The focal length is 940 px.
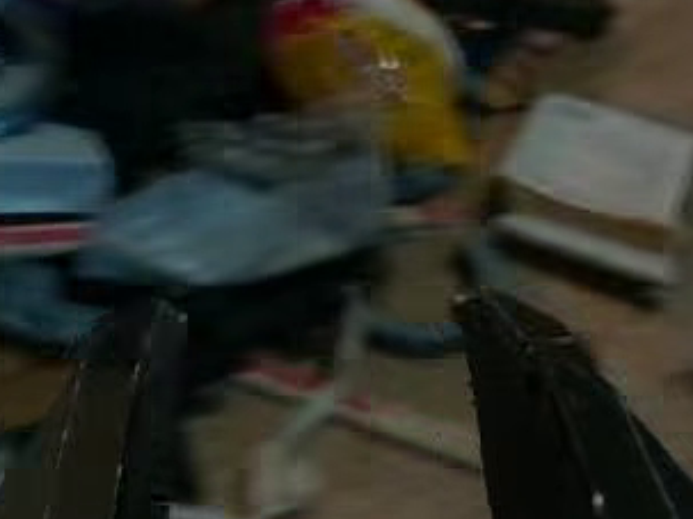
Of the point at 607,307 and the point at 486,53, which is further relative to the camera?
the point at 486,53

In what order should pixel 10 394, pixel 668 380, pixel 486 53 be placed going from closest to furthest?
pixel 10 394 < pixel 668 380 < pixel 486 53

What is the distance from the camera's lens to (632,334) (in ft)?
1.159

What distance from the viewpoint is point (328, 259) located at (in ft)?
1.085

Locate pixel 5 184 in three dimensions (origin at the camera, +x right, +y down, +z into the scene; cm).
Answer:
(-10.9, -2.4, 29.3)

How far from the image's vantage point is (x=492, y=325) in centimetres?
10.8

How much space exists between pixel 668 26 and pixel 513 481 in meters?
0.512

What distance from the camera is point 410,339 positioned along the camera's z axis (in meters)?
0.336

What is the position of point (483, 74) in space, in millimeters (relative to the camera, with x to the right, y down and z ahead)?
(68, -93, 476)

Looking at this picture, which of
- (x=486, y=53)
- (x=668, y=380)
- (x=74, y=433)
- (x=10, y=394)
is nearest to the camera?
(x=74, y=433)

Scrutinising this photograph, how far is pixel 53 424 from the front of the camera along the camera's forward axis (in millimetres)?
84

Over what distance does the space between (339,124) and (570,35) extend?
0.825ft

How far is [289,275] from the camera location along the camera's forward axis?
1.060 feet

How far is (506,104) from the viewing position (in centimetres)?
46.3

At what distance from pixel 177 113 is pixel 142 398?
0.827 ft

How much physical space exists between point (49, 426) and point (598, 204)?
12.49 inches

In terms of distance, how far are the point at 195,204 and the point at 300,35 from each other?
8.0 centimetres

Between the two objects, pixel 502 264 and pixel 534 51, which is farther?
pixel 534 51

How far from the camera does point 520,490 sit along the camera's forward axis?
96mm

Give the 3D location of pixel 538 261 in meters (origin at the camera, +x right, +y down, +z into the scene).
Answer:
(0.074, 0.000, 0.380)

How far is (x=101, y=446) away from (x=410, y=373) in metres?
0.251

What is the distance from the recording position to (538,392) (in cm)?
9.4
